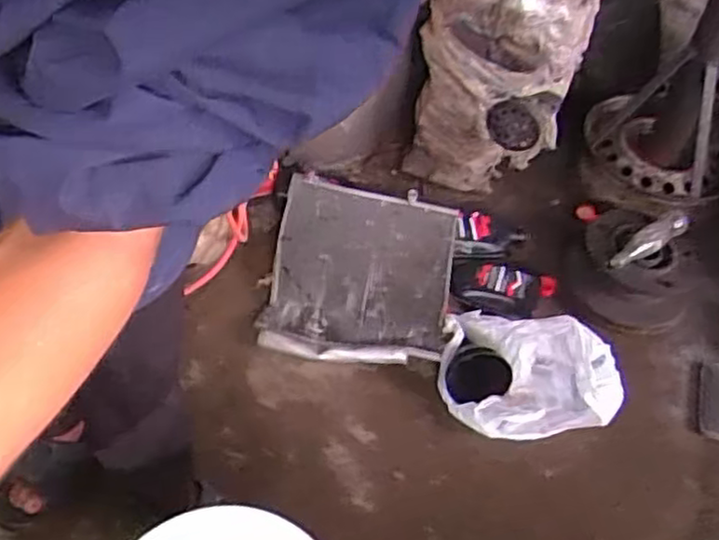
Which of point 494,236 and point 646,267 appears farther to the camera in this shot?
point 494,236

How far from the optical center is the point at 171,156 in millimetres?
287

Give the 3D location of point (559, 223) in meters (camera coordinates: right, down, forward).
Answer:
(0.421, -0.097, 1.529)

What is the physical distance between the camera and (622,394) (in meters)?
1.19

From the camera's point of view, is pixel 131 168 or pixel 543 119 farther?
pixel 543 119

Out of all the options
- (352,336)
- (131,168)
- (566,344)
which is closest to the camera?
(131,168)

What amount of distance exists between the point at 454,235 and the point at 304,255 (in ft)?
1.03

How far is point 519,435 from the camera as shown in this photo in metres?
1.28

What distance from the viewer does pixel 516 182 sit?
1502 millimetres

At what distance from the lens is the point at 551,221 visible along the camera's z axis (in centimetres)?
155.0

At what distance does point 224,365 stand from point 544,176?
73.9cm

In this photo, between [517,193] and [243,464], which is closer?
[243,464]

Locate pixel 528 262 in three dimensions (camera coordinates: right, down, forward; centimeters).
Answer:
(35.8, -1.7, 153.8)

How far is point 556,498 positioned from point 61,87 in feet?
4.14

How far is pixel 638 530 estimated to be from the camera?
1.31 metres

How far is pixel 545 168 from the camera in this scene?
144.7 centimetres

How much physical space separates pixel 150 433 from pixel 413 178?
772mm

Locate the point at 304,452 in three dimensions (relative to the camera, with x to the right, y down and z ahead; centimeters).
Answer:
(-10.1, 33.4, 132.2)

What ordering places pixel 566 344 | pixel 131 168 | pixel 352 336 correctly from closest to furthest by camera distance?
pixel 131 168, pixel 566 344, pixel 352 336

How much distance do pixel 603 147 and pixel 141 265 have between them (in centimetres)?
131.6

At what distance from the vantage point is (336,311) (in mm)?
1449

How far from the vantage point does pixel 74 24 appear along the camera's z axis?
238mm

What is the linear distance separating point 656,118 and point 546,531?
807mm
